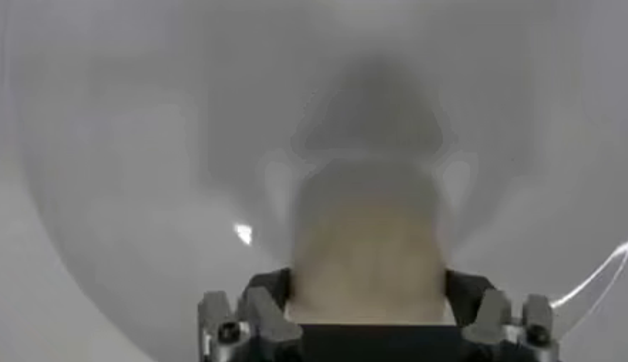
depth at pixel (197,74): 23.2 centimetres
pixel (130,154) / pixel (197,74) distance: 5.0 centimetres
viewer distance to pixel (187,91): 23.2 centimetres
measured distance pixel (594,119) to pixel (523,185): 5.0 centimetres
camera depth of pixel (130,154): 23.1 centimetres
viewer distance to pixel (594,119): 23.2 centimetres
